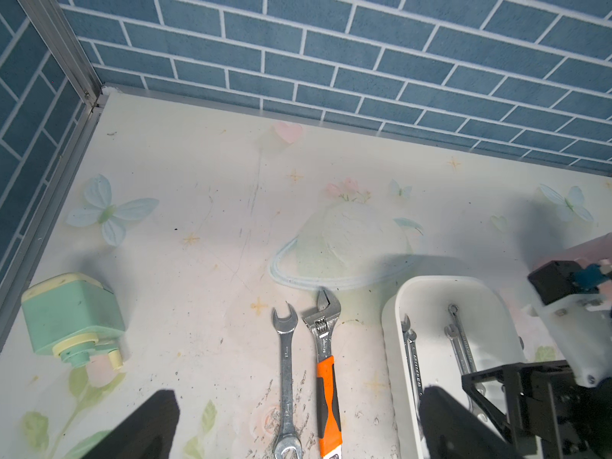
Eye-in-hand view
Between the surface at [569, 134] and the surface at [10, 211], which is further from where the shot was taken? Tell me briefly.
It would be the surface at [569, 134].
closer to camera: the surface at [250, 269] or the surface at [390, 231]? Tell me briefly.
I'd say the surface at [250, 269].
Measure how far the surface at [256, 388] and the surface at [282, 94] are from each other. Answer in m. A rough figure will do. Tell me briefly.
About 0.47 metres, straight-line.
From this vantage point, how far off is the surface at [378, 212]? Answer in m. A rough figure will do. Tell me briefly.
It's 0.45 metres away.
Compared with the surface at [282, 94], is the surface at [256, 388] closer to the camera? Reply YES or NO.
YES
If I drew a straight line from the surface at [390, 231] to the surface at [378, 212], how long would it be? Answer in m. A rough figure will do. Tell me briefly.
Best guess: 0.04 metres.
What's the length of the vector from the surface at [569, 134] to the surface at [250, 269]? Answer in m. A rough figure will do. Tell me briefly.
About 0.68 metres apart.
